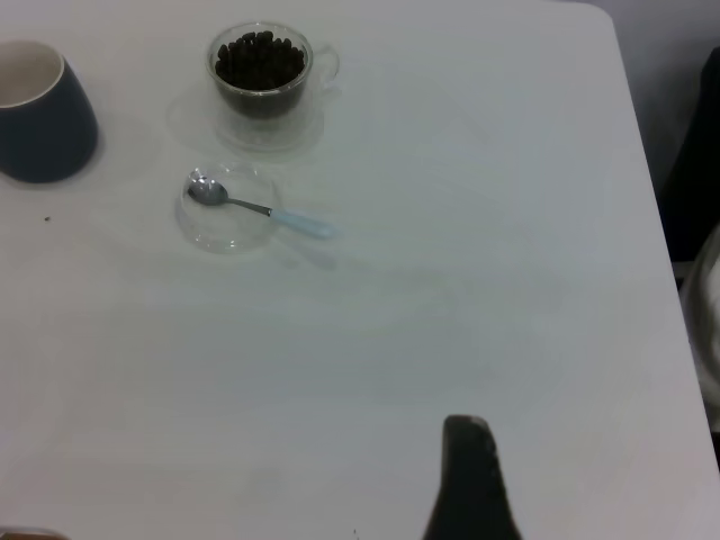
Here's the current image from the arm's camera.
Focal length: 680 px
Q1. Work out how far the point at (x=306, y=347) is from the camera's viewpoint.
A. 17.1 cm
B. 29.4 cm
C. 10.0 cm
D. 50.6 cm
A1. D. 50.6 cm

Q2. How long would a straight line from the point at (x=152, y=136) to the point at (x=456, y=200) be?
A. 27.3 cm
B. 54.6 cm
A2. A. 27.3 cm

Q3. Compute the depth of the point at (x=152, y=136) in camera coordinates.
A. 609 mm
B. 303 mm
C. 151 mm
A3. A. 609 mm

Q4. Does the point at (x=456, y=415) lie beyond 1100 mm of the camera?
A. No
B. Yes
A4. A. No

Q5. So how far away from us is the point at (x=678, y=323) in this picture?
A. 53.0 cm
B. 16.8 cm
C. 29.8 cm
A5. A. 53.0 cm

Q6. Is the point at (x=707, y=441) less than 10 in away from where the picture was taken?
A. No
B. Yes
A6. A. No

